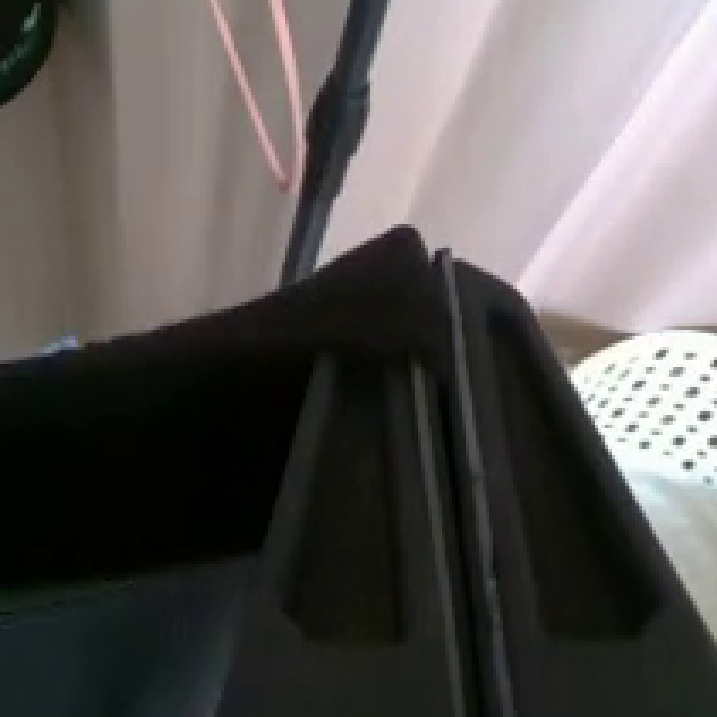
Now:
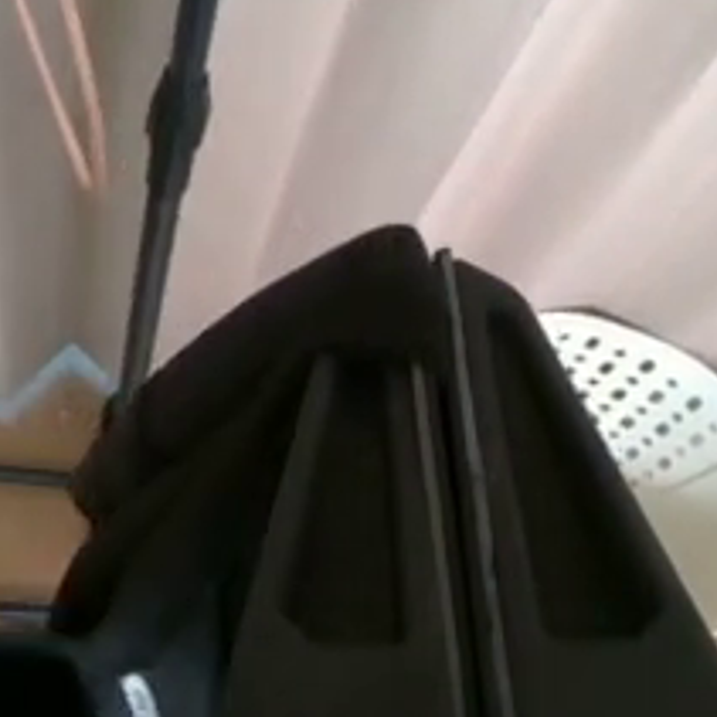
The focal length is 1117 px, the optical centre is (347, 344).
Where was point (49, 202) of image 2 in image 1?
[189, 207]
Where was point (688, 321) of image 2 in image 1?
out of view
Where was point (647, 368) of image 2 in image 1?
out of view
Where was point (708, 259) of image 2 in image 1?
out of view
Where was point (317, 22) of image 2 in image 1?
[462, 34]
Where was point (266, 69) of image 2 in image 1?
[410, 81]
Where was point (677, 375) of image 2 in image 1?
out of view
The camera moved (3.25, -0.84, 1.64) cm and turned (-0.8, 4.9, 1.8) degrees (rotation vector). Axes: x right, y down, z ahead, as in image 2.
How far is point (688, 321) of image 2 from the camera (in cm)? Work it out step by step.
In image 1: out of view, so can't triangulate
Depth by eye ≈ 126.0 cm
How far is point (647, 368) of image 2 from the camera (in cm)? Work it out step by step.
In image 1: out of view, so can't triangulate
Depth by eye ≈ 132.6 cm
